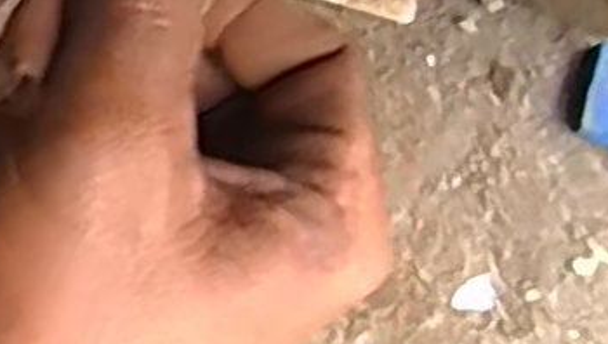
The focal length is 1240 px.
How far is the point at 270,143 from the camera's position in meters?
0.257

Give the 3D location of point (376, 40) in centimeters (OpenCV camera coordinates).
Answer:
(4.0, -7.3, 69.7)

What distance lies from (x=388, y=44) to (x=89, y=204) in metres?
0.493

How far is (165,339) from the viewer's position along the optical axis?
8.92 inches

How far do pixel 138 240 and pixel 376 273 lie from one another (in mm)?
55

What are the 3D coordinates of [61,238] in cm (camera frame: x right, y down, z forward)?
(-4.3, 1.2, 21.7)

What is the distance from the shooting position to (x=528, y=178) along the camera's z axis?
695mm

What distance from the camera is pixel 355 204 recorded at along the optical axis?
0.822 ft

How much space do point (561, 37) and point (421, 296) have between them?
0.167 metres

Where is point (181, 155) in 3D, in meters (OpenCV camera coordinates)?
(-0.023, -0.003, 0.231)

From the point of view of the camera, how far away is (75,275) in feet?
0.717

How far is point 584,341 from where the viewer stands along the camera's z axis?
67.6 centimetres

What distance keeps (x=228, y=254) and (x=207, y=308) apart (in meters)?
0.011

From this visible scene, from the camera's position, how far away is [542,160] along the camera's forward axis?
0.698 meters

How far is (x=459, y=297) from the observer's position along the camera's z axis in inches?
26.54

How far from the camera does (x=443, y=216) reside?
0.682 m

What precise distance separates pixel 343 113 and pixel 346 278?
35mm

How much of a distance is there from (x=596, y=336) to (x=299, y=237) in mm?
470
